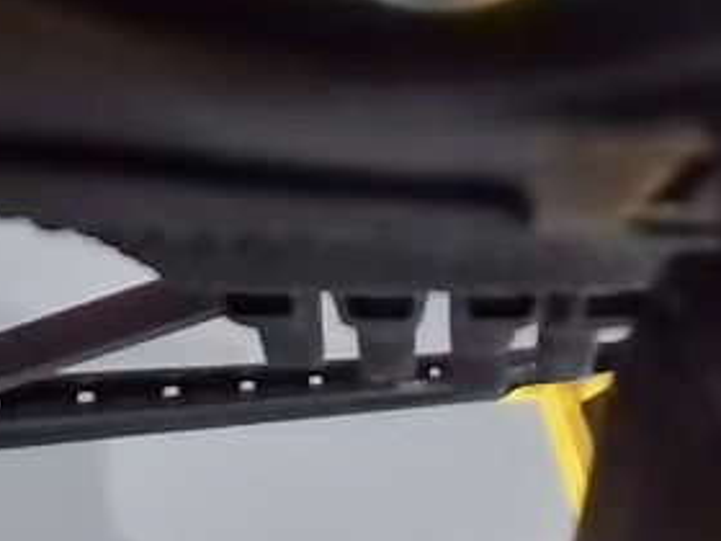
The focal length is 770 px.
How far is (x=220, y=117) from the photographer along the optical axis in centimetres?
4.7

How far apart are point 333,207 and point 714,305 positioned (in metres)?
0.025

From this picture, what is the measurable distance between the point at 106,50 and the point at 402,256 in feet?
0.072

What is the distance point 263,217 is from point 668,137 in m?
0.025

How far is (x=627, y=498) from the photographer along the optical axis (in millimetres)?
52

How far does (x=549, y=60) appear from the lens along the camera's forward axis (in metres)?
0.043

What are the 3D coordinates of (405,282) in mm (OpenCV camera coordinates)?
(4, 1, 62)

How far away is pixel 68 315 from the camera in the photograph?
17.90 inches

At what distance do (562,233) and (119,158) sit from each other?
0.091 feet

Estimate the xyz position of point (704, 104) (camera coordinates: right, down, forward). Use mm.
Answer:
(19, -9, 44)

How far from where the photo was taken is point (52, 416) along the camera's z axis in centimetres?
52.4

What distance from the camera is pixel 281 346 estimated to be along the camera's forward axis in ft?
0.411

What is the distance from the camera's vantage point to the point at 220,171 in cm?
5.0

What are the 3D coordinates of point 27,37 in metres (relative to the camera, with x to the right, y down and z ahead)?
(-0.017, -0.012, 0.046)

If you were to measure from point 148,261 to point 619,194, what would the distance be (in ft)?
0.116

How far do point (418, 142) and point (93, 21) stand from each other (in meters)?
0.018

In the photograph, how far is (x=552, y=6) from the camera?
4.3 centimetres

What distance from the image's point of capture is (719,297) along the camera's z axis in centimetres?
4.8
